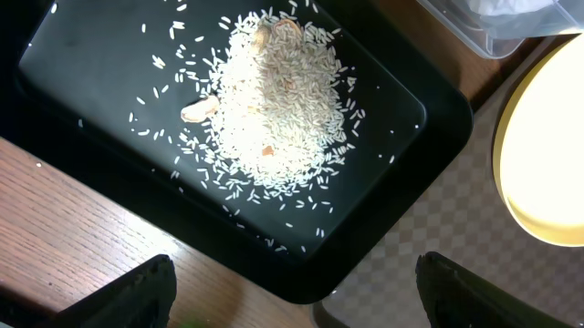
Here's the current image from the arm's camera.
> Which is closer, the yellow plate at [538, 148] or the black tray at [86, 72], to the gripper fingertips?
the black tray
